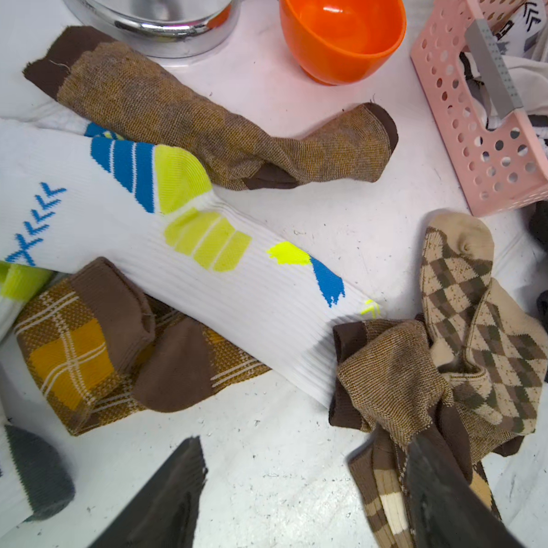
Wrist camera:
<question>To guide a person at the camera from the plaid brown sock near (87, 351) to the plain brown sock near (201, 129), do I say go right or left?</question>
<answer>Right</answer>
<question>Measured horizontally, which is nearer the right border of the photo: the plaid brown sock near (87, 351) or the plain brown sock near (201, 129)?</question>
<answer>The plain brown sock</answer>
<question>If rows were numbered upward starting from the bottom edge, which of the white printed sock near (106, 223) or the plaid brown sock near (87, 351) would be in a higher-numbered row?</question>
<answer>The white printed sock</answer>
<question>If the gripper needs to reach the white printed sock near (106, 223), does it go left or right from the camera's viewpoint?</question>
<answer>Left</answer>
